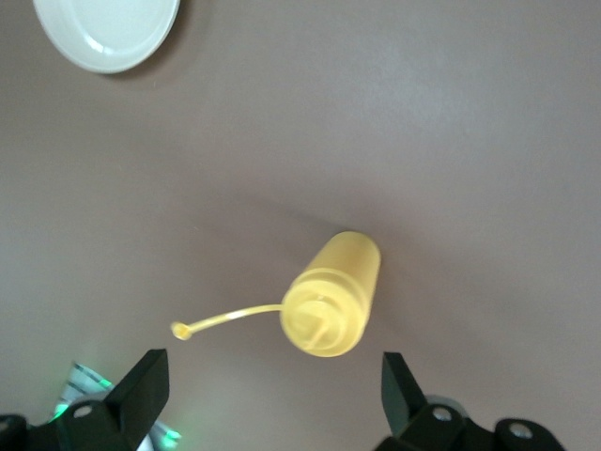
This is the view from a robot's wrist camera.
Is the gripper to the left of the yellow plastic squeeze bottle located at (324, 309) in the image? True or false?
True
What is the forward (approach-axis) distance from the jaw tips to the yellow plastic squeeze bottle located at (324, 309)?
Approximately 89 mm
